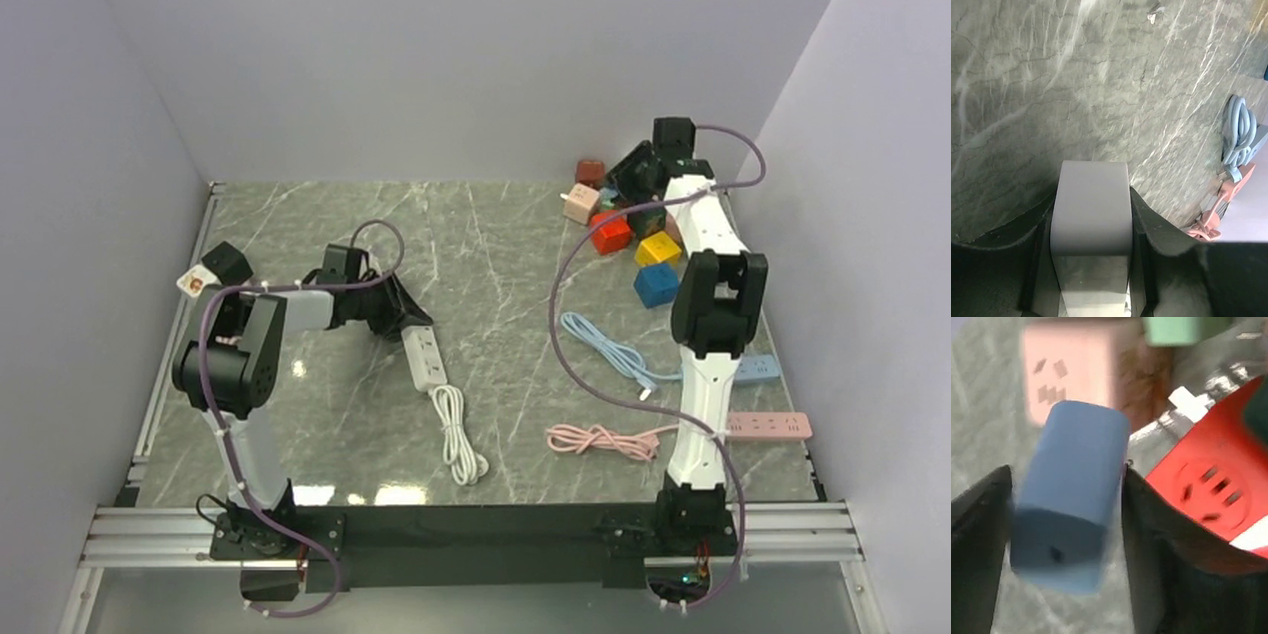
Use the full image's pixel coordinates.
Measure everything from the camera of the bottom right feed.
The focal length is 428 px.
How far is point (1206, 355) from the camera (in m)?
0.22
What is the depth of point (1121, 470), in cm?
13.1
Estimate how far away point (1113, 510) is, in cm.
12.4
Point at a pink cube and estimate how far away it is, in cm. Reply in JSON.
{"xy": [1077, 368], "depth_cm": 20.0}
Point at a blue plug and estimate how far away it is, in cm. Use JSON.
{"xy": [1069, 493], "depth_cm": 12.1}
